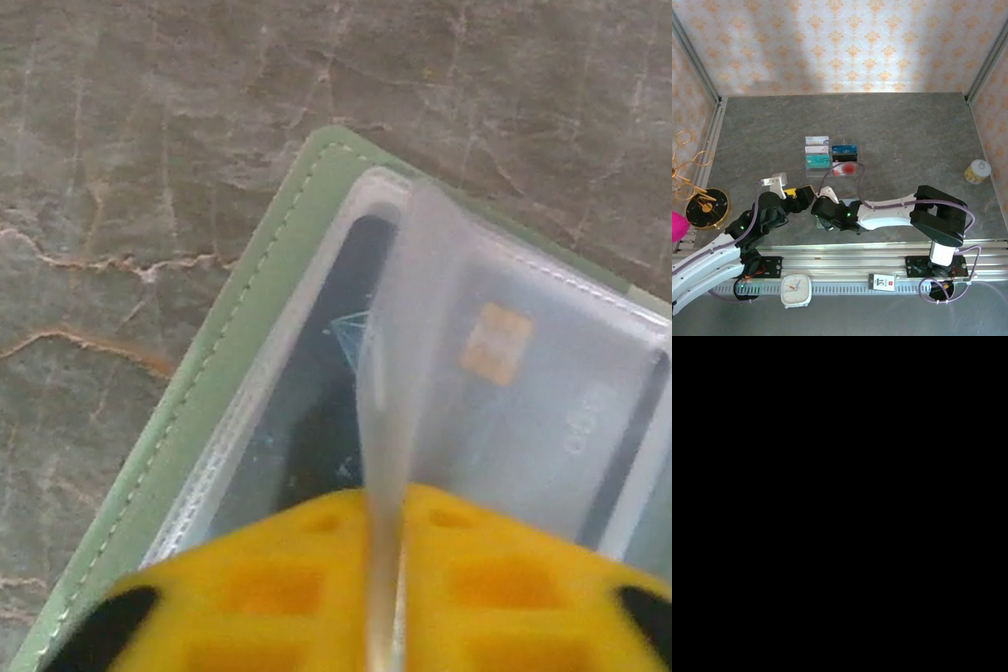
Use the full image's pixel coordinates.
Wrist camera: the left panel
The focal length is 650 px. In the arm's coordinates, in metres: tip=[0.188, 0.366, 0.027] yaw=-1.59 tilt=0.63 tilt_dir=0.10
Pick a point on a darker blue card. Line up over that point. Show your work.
Darker blue card: pixel (331, 399)
Where the gripper would land: (393, 504)
Gap right in the image ~ -0.010 m
Gap up in the image ~ 0.017 m
Image right, in the arm's axes = (cos(yaw), sin(yaw)) = (cos(-1.59), sin(-1.59)) = (-0.019, -1.000)
Image up, in the arm's axes = (-sin(yaw), cos(yaw)) = (1.000, -0.019)
Move = gap right * image right + gap up * image up = -0.010 * (-0.019, -1.000) + 0.017 * (1.000, -0.019) = (0.017, 0.010) m
Goal = tip + move = (0.188, 0.366) + (0.017, 0.010) = (0.205, 0.376) m
Length of the move = sqrt(0.017**2 + 0.010**2) = 0.01972 m
Lined up to begin with (within 0.02 m)? 0.01972 < 0.02, so yes
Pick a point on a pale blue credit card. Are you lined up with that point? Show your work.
Pale blue credit card: pixel (561, 382)
Where the gripper would land: (393, 504)
Gap right in the image ~ 0.027 m
Gap up in the image ~ 0.020 m
Image right, in the arm's axes = (cos(yaw), sin(yaw)) = (cos(-1.59), sin(-1.59)) = (-0.019, -1.000)
Image up, in the arm's axes = (-sin(yaw), cos(yaw)) = (1.000, -0.019)
Move = gap right * image right + gap up * image up = 0.027 * (-0.019, -1.000) + 0.020 * (1.000, -0.019) = (0.019, -0.027) m
Goal = tip + move = (0.188, 0.366) + (0.019, -0.027) = (0.207, 0.339) m
Length of the move = sqrt(0.019**2 + (-0.027)**2) = 0.033 m
Lined up (within 0.02 m)? 0.033 >= 0.02, so no
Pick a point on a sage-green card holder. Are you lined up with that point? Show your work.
Sage-green card holder: pixel (250, 318)
Where the gripper would land: (393, 504)
Gap right in the image ~ -0.025 m
Gap up in the image ~ 0.031 m
Image right, in the arm's axes = (cos(yaw), sin(yaw)) = (cos(-1.59), sin(-1.59)) = (-0.019, -1.000)
Image up, in the arm's axes = (-sin(yaw), cos(yaw)) = (1.000, -0.019)
Move = gap right * image right + gap up * image up = -0.025 * (-0.019, -1.000) + 0.031 * (1.000, -0.019) = (0.031, 0.024) m
Goal = tip + move = (0.188, 0.366) + (0.031, 0.024) = (0.219, 0.390) m
Length of the move = sqrt(0.031**2 + 0.024**2) = 0.039 m
Lined up (within 0.02 m)? 0.039 >= 0.02, so no
